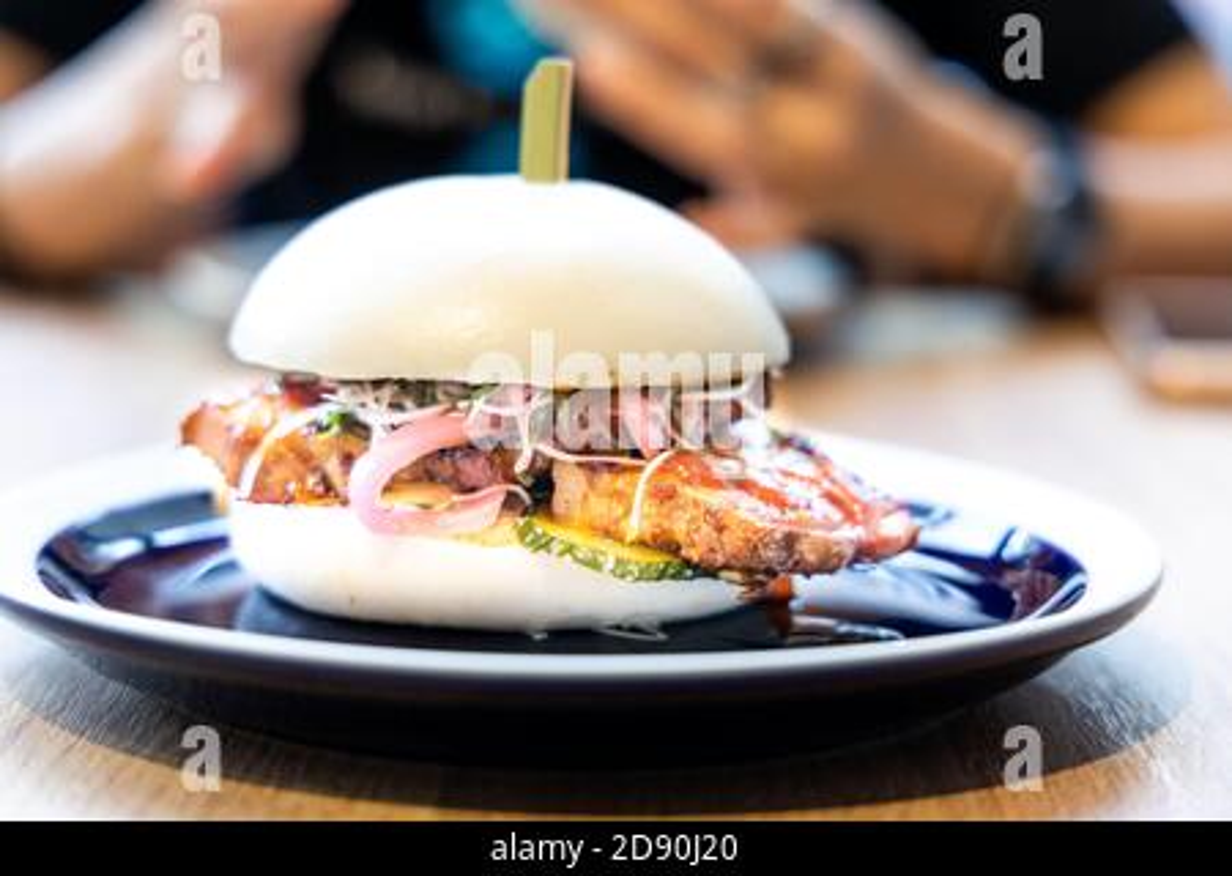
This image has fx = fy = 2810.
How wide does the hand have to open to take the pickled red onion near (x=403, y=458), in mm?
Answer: About 27 mm.
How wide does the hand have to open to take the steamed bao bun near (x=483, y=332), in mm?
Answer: About 99 mm.
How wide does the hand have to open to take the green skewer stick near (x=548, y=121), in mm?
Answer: About 9 mm.
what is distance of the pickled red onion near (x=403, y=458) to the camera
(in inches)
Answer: About 19.6 in.
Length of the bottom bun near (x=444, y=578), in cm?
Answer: About 9.0 cm.
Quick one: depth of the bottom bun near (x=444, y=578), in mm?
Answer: About 494 mm.
